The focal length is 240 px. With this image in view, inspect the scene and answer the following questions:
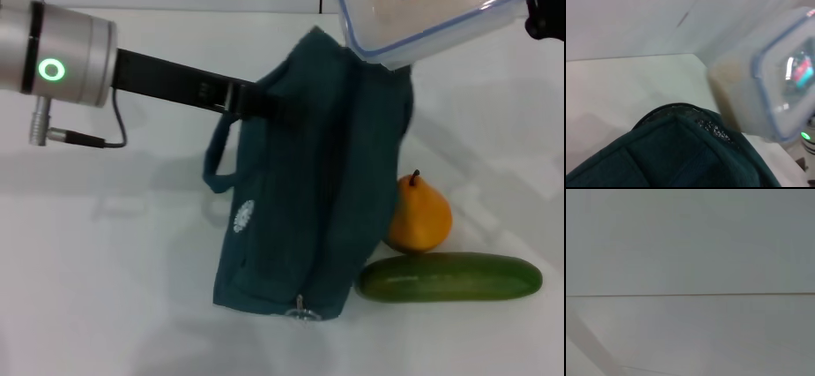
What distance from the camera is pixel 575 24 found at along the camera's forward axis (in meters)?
0.374

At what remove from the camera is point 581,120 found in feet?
1.221

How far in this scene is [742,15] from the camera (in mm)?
873

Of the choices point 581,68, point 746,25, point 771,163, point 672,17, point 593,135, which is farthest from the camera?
point 746,25

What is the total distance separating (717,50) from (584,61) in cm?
66.0

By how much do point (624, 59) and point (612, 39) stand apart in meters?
0.088

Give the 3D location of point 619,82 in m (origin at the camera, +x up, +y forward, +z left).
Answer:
(0.025, 0.492, 0.141)

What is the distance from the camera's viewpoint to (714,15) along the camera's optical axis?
2.293 ft

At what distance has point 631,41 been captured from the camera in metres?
0.520

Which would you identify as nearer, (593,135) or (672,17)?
(593,135)

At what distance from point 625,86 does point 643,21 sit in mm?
139

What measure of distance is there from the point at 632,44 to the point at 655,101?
0.138 metres

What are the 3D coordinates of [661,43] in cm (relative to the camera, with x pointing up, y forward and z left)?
(13.3, 62.2, 7.0)

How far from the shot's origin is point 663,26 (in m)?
0.555

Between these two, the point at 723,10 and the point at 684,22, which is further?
the point at 723,10

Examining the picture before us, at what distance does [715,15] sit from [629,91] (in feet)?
1.224

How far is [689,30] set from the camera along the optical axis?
0.669 meters

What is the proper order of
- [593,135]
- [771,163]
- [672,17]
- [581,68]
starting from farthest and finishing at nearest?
[771,163], [672,17], [581,68], [593,135]

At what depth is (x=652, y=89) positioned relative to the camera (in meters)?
0.548

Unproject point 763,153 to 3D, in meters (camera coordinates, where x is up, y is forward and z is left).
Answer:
(-0.168, 0.680, -0.215)

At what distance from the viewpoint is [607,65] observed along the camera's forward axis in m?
0.502

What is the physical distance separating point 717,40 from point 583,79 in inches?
23.30

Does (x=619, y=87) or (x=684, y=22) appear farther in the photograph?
(x=684, y=22)
